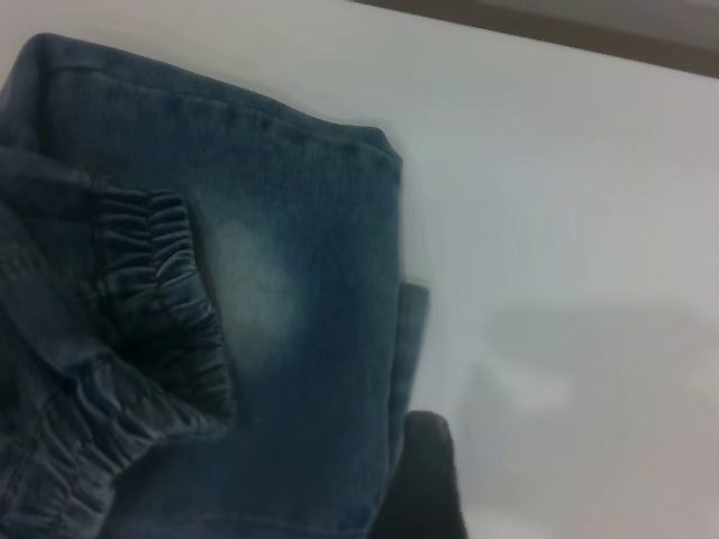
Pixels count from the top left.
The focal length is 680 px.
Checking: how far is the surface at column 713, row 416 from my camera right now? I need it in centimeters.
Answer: 36.4 cm
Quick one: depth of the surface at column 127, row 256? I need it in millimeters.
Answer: 360 mm
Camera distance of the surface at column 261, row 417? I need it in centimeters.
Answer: 35.6 cm
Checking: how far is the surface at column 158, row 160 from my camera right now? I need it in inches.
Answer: 15.0 in
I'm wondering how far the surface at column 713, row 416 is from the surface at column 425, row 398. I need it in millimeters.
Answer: 151 mm
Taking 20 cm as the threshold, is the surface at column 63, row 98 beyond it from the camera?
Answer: yep
